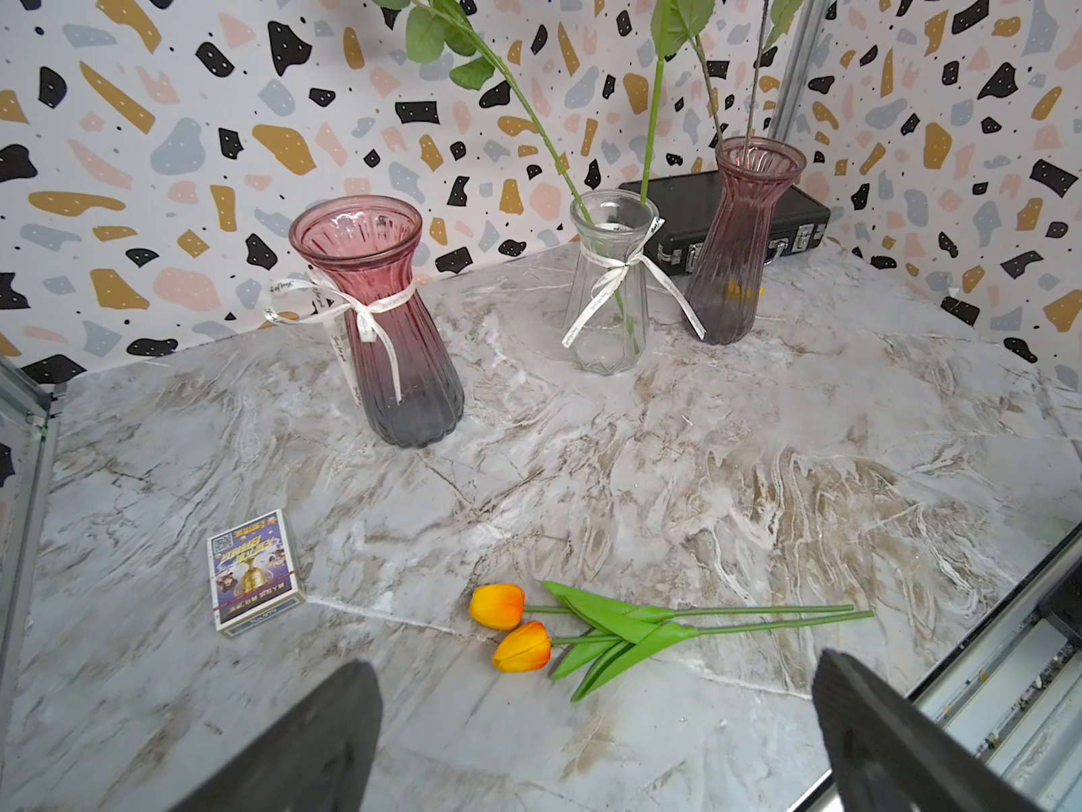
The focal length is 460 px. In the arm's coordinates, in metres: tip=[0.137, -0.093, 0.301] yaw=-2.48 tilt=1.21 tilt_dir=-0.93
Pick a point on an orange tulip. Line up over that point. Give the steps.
Orange tulip: pixel (526, 647)
Where the gripper would land: (576, 808)
Offset right in the picture: about -0.041 m
Offset up in the picture: about 0.087 m
Picture right, in the arm's axes = (cos(yaw), sin(yaw)) = (cos(-2.48), sin(-2.48)) = (-0.789, -0.614)
Picture up, in the arm's axes = (-sin(yaw), cos(yaw)) = (0.614, -0.789)
Move = offset right * picture right + offset up * picture up = -0.041 * (-0.789, -0.614) + 0.087 * (0.614, -0.789) = (0.086, -0.043) m
Target = tip + move = (0.137, -0.093) + (0.086, -0.043) = (0.223, -0.136) m
Distance to move = sqrt(0.086^2 + (-0.043)^2) = 0.096 m
Lined up before moving (within 0.02 m)? 0.096 >= 0.02, so no
